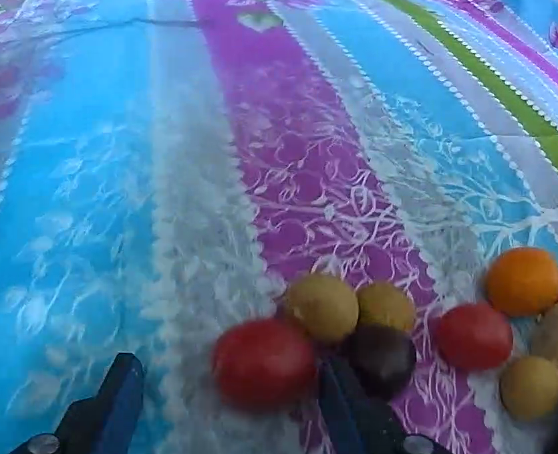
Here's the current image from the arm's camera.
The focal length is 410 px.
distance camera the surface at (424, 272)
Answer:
0.171 meters
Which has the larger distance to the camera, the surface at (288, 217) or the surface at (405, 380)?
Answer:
the surface at (288, 217)
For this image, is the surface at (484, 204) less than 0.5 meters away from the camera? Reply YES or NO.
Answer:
YES
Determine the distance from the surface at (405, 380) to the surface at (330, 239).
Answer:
0.068 meters
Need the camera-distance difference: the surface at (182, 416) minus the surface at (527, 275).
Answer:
-0.045 meters
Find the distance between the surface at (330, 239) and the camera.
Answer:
0.170 meters
